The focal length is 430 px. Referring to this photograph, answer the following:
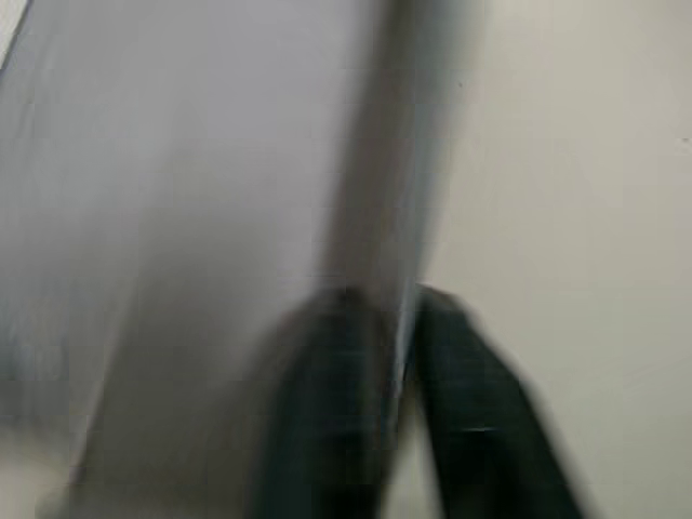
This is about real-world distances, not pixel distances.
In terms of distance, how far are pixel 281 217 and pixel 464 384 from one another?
61 mm

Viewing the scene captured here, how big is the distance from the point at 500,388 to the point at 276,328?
0.173ft

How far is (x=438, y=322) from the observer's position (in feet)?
0.245

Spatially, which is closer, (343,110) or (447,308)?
(447,308)

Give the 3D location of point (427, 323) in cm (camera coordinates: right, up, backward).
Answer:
(1.4, -1.1, -7.5)

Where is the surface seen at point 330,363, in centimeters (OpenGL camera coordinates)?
(-0.3, -1.6, -6.7)

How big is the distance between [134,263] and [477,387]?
0.082 m

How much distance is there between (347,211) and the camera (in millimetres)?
108

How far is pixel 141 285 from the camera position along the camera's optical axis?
10.0 cm

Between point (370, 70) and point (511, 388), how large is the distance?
0.287 ft

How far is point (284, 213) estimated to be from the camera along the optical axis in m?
0.107

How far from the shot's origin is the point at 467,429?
0.198 ft

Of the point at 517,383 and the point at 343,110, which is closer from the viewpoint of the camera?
the point at 517,383

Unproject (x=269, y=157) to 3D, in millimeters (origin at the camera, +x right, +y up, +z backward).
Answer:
(-20, 26, -108)

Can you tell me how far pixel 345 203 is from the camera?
0.108 metres

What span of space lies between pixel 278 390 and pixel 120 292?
5.4 centimetres

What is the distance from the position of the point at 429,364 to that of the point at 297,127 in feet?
0.237

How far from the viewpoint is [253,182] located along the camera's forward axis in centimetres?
10.7

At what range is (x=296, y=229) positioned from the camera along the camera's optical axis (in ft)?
0.350

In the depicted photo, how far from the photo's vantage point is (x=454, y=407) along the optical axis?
6.3 cm
